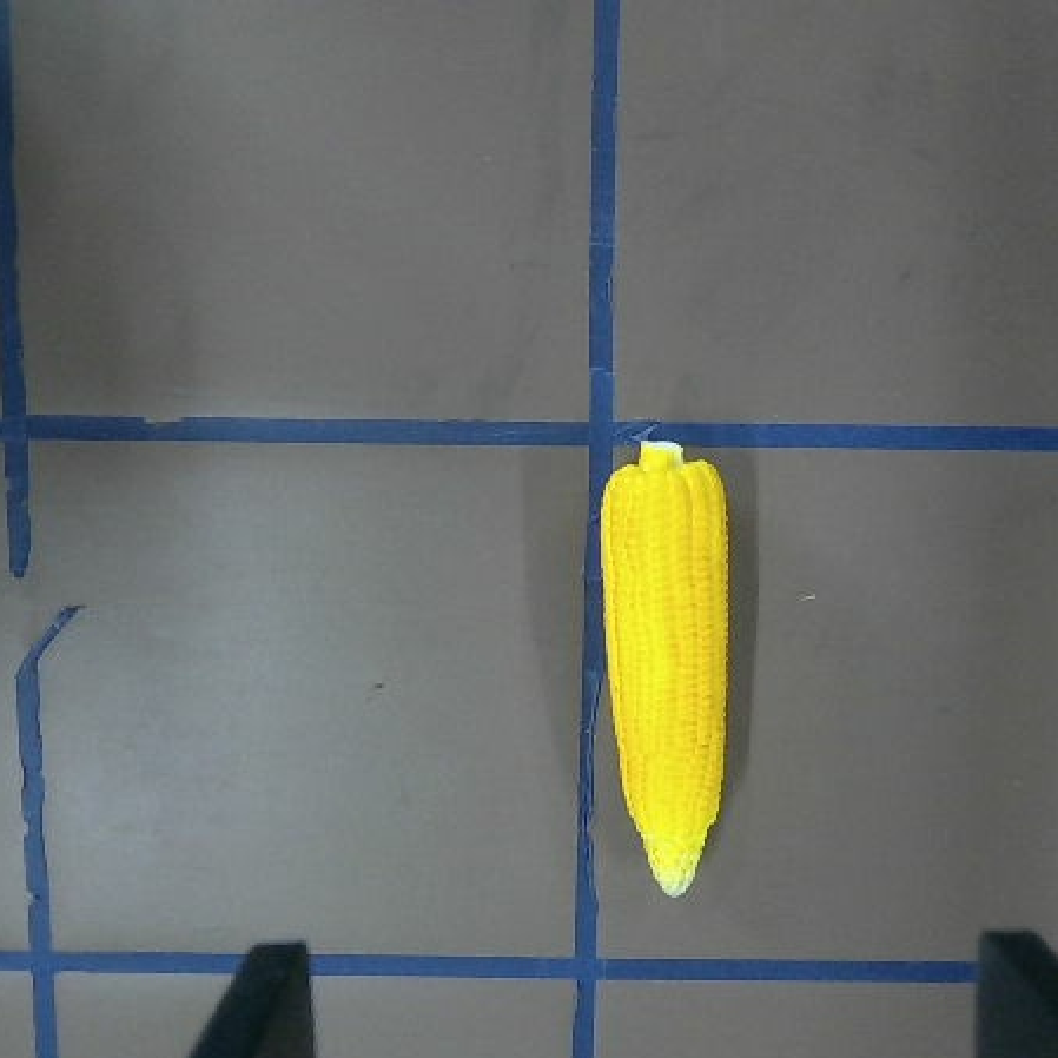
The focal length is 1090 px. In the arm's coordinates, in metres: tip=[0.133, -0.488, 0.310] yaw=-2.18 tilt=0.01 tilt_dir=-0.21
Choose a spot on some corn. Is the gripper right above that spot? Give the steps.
Corn: at (668, 672)
Where the gripper would land: (590, 641)
Error right in the image: about 0.028 m
Error up in the image: about -0.006 m
Image right, in the arm's axes = (cos(yaw), sin(yaw)) = (cos(-2.18), sin(-2.18)) = (-0.572, -0.820)
Image up, in the arm's axes = (-sin(yaw), cos(yaw)) = (0.820, -0.572)
Move = error right * image right + error up * image up = 0.028 * (-0.572, -0.820) + (-0.006) * (0.820, -0.572) = (-0.021, -0.020) m
Target = tip + move = (0.133, -0.488) + (-0.021, -0.020) = (0.112, -0.508) m
Distance to move = sqrt((-0.021)^2 + (-0.020)^2) = 0.029 m
Lined up (within 0.02 m)? 0.029 >= 0.02, so no
